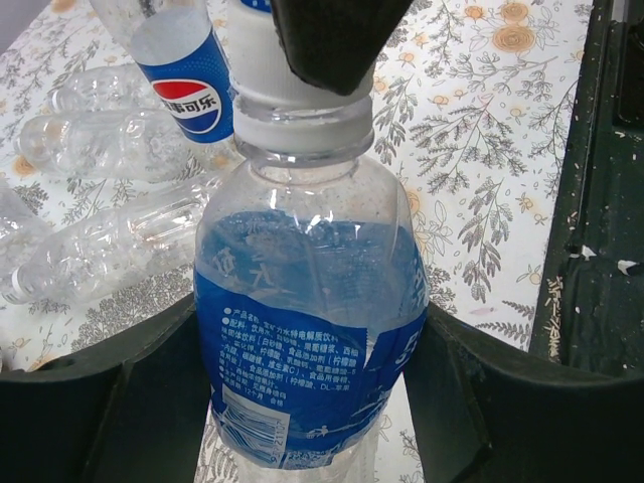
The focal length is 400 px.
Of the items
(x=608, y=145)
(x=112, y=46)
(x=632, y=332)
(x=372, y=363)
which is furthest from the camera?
(x=112, y=46)

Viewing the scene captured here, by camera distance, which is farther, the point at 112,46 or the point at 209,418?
the point at 112,46

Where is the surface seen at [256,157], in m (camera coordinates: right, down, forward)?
(-0.012, -0.019, 0.084)

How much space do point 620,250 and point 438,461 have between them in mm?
283

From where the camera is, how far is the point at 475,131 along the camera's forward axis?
0.353 metres

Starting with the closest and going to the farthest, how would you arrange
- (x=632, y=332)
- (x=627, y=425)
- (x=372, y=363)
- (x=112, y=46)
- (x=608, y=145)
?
(x=627, y=425), (x=372, y=363), (x=632, y=332), (x=608, y=145), (x=112, y=46)

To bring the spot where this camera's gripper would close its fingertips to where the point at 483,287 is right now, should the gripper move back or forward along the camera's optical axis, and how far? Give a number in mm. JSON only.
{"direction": "forward", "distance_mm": 143}

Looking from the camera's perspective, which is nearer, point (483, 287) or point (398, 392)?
point (398, 392)

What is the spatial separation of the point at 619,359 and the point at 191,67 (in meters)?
0.342

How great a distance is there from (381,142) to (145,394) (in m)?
0.326

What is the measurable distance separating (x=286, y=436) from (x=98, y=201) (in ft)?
1.198

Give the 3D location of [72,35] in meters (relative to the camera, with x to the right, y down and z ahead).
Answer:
(-0.327, -0.284, 0.528)

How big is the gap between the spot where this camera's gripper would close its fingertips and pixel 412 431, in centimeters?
16.7

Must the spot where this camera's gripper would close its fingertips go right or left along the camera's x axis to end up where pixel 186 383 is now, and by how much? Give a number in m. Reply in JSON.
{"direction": "left", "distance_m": 0.033}

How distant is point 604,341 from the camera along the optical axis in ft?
0.878

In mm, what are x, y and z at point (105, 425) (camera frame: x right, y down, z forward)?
(-35, 30, 65)

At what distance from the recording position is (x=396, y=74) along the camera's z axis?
39.8 centimetres

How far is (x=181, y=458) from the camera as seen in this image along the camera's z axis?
0.102 meters

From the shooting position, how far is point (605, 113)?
1.119ft

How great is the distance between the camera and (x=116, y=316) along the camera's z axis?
334mm

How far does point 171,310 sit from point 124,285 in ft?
0.856

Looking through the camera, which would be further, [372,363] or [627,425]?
[372,363]

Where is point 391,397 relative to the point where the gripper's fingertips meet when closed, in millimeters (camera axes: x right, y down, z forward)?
(55, 87, 122)

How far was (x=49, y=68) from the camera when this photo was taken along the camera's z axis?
19.90 inches

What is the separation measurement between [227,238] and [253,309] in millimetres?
18

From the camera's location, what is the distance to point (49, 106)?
0.471 m

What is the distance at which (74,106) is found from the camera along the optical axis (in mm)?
419
